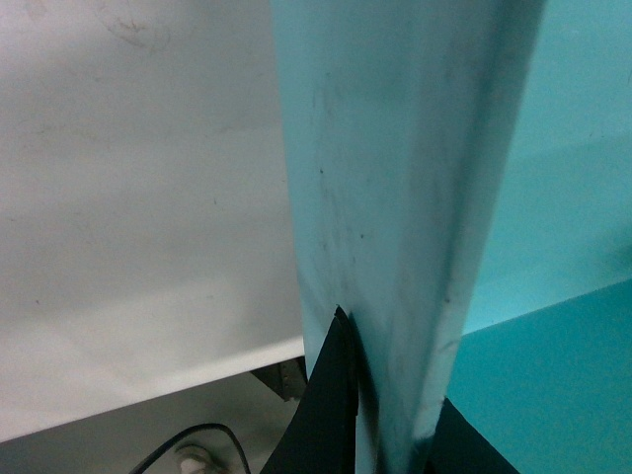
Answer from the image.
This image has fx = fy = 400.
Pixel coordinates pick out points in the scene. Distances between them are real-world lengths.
- Say how far the spot at pixel (109, 122) is from the spot at pixel (102, 305).
- 108 mm.
- Which has the larger depth value, the spot at pixel (135, 118) or the spot at pixel (8, 315)?
- The spot at pixel (8, 315).
- Which one is closer up, the spot at pixel (109, 122) or the spot at pixel (376, 392)?
- The spot at pixel (376, 392).
- Which of these is closer to the viewer: the spot at pixel (333, 113) or the spot at pixel (175, 116)?
- The spot at pixel (333, 113).
